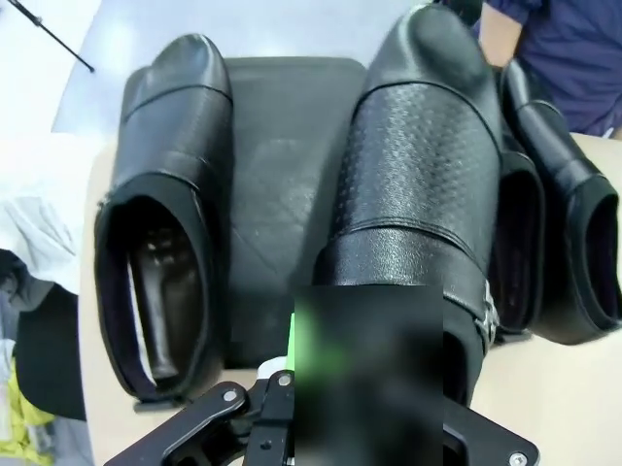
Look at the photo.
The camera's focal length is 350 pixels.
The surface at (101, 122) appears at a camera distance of 1397 millimeters.
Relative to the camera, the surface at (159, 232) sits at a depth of 228 millimeters.
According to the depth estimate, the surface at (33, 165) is 516 millimeters from the camera.
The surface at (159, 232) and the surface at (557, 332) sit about 318 millimeters from each other.
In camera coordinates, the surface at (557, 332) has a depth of 235 millimeters.
